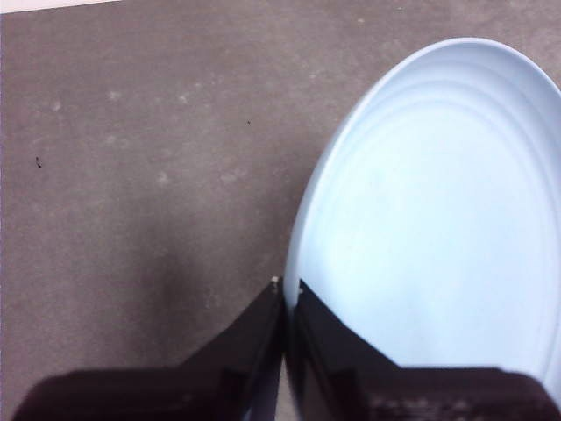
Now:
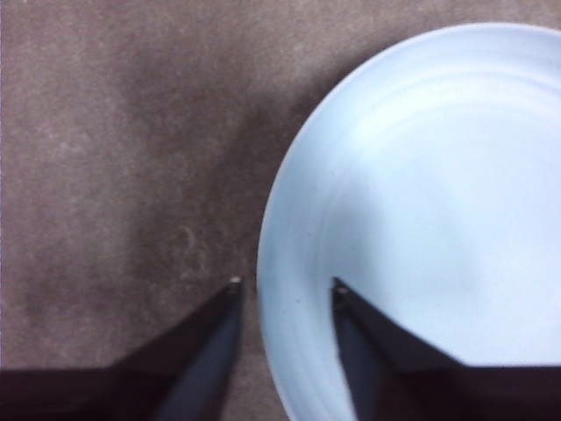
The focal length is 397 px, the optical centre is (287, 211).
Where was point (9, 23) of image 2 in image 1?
[122, 198]
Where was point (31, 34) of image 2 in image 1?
[133, 203]
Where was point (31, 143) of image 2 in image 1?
[132, 250]
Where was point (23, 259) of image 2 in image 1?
[127, 301]
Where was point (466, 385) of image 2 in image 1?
on the gripper
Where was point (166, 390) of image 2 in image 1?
on the gripper
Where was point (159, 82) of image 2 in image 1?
[193, 223]
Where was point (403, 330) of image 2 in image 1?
on the gripper
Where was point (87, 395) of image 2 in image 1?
on the gripper
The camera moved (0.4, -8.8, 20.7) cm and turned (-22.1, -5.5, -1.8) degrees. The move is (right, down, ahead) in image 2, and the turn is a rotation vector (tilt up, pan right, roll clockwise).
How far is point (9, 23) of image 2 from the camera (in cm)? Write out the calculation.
Match in image 1: (122, 198)
Lens distortion: small
With the camera's turn undone = (122, 198) rotated by (22.1, 5.5, 1.8) degrees = (155, 33)
Parallax in x = 155 - 9 = 146 px
Pixels from centre = 155 - 287 = -132 px
Depth = (focal length * move right - pixels from centre * move ahead) / parallax = (397 * 0.4 - (-132) * 20.7) / 146 = (158.8 - (-2732.4)) / 146 = 2891.2 / 146 = 19.8 cm
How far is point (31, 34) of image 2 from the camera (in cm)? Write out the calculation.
Match in image 1: (133, 203)
Lens distortion: small
With the camera's turn undone = (133, 203) rotated by (22.1, 5.5, 1.8) degrees = (167, 39)
Parallax in x = 167 - 31 = 136 px
Pixels from centre = 167 - 287 = -120 px
Depth = (focal length * move right - pixels from centre * move ahead) / parallax = (397 * 0.4 - (-120) * 20.7) / 136 = (158.8 - (-2484)) / 136 = 2642.8 / 136 = 19.4 cm
